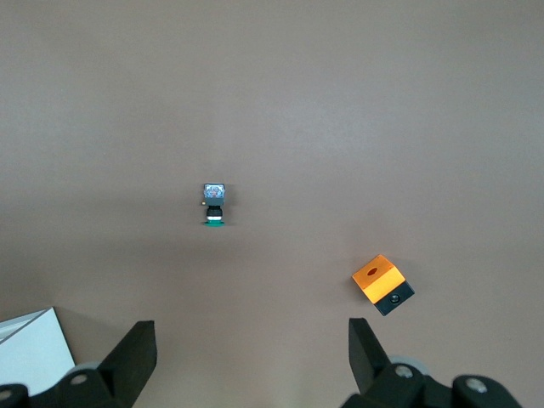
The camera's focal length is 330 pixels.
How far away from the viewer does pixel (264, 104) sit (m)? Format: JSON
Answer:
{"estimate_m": 0.594}
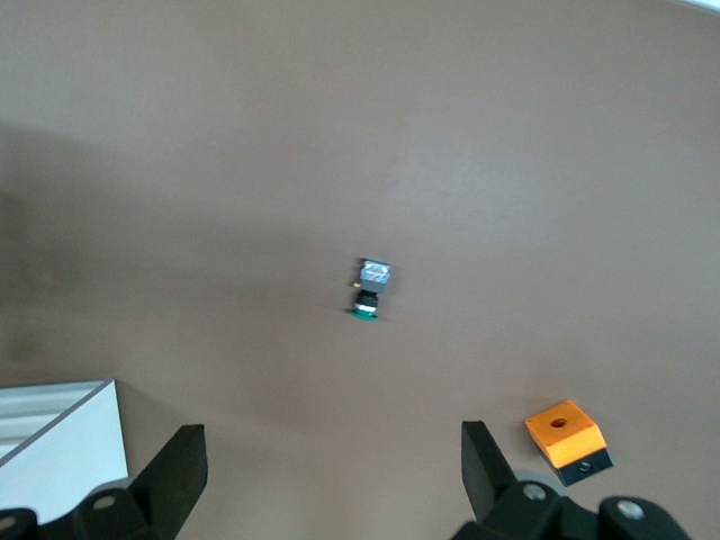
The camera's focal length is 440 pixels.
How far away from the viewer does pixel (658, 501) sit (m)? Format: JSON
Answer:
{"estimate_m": 0.654}
